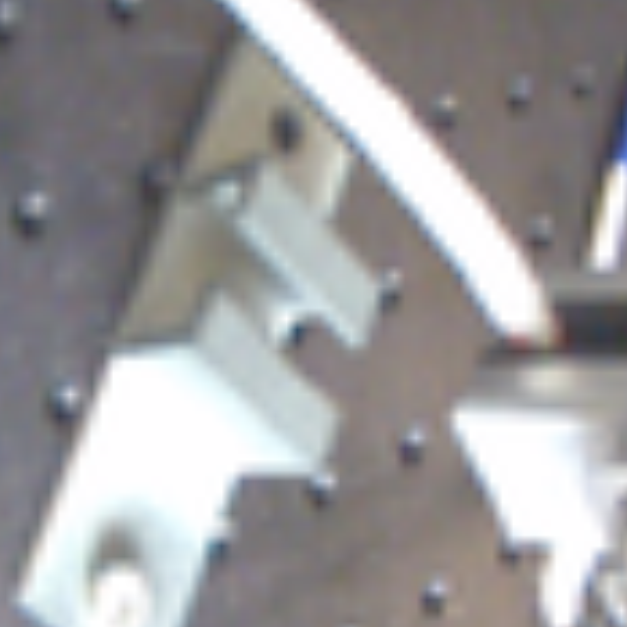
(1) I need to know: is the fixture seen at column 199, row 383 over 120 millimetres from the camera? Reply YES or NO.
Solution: YES.
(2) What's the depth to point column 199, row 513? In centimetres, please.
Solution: 19.4 centimetres from the camera.
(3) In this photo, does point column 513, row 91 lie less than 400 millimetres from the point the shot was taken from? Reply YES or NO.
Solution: YES.
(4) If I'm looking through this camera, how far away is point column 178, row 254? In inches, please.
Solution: That's 7.6 inches.
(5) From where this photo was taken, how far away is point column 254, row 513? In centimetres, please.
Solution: I'd say 20.4 centimetres.
